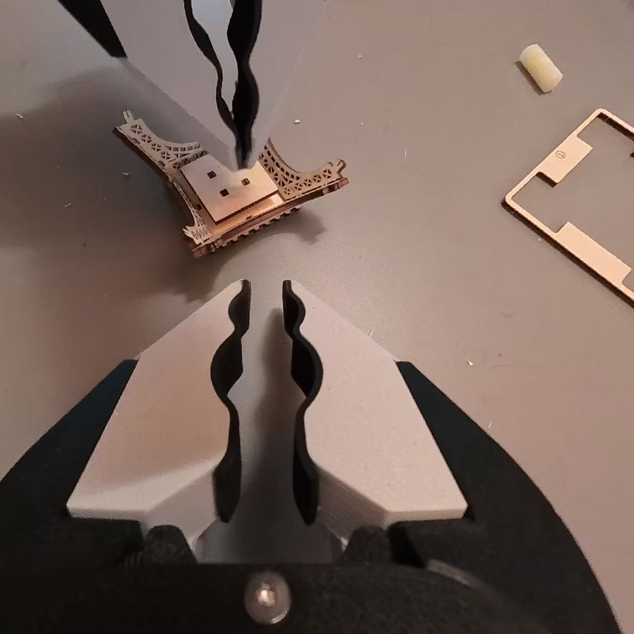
> Work out how far the emptied wooden part sheet near (594, 255) is from the camera's viewpoint. Give it in cm. Tell me briefly.
Around 19.7 cm.
> Where along the depth axis is pixel (75, 353), counting from the camera? Give it in cm. Tell me briefly.
About 14.4 cm from the camera.
> Tell me the depth offset from pixel (1, 607) to pixel (7, 100). Give it in cm. Tell me briefly.
Around 13.3 cm, I think.
> How much greater is the camera distance to pixel (331, 144) than to pixel (564, 450)? Give it in cm. Tell me briefly.
About 3.7 cm further away.
> I'd like to know which is nearer the camera: pixel (287, 214) or the pale cylinder near (540, 68). Tell me briefly.
Pixel (287, 214) is nearer the lens.
> Estimate the distance that separates the emptied wooden part sheet near (594, 255) and pixel (1, 607). Give it in cm. Tell me briefly.
23.1 cm or so.
